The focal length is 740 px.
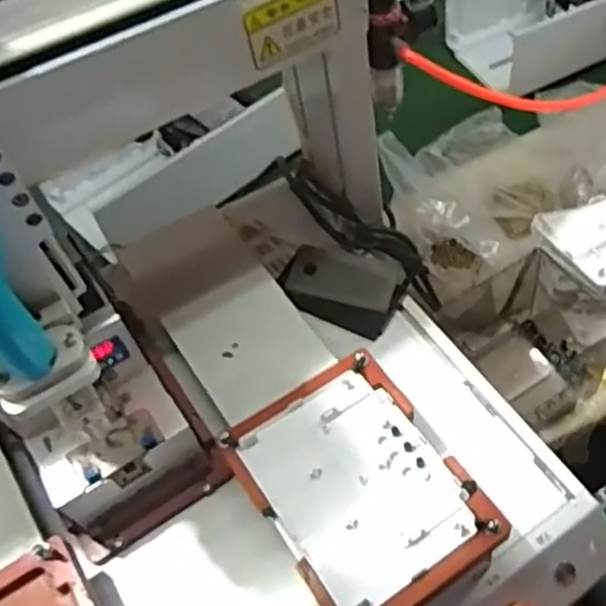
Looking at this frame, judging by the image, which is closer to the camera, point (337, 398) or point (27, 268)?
point (27, 268)

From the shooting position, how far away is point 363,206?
79.9 centimetres

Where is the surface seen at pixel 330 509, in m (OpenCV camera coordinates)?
(0.024, 0.172, 0.608)

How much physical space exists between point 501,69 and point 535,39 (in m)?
0.116

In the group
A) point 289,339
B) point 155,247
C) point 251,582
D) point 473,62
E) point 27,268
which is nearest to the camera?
point 27,268

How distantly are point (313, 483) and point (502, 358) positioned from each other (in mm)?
358

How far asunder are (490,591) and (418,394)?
19.9 centimetres

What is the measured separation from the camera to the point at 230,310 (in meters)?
0.782

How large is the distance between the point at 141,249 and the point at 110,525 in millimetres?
300

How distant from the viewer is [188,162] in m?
1.033

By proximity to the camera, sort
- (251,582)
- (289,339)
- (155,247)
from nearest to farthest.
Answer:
1. (251,582)
2. (289,339)
3. (155,247)

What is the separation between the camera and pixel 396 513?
59.3cm

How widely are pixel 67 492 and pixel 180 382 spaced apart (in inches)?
6.11

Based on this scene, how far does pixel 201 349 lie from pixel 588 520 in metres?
0.408

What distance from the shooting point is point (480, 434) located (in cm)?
68.7

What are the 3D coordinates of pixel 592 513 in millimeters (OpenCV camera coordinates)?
(263, 191, 630)

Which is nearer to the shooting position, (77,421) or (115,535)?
(77,421)

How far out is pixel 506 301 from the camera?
36.97 inches

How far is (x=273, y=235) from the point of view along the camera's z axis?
886mm

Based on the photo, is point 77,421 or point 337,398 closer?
point 77,421

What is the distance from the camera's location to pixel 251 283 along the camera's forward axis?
0.796 m

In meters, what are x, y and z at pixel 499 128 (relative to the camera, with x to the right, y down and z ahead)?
(0.282, -0.249, 1.035)

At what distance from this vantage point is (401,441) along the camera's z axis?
0.631m
